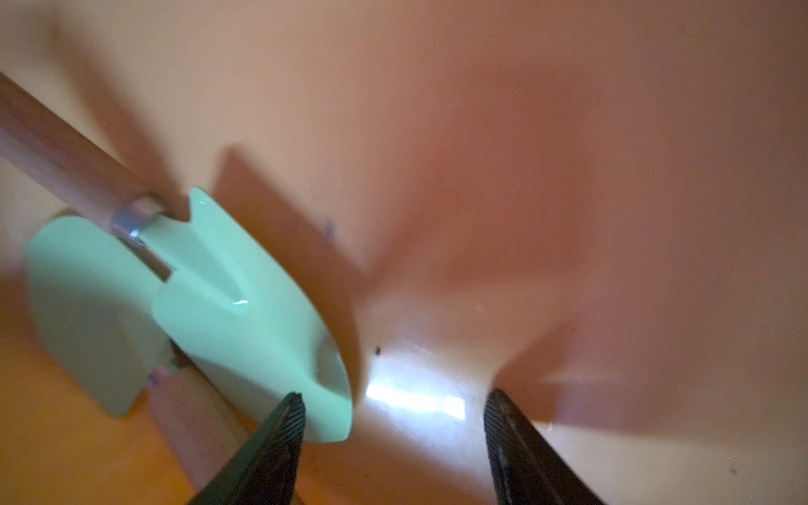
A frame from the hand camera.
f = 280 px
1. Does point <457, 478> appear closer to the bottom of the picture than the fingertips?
Yes.
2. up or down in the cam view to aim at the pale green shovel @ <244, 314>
In this camera frame, the fingers aim at the pale green shovel @ <244, 314> once they move up.
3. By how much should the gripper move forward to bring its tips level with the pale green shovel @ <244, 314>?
Along the gripper's pointing direction, the pale green shovel @ <244, 314> lies ahead of the fingertips by 2.7 centimeters.
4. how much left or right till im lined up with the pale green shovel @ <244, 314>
Taken left-right from the claw, the pale green shovel @ <244, 314> is located 6.1 centimeters to the left.
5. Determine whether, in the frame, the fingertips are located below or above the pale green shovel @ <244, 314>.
The fingertips appear below the pale green shovel @ <244, 314> in the frame.
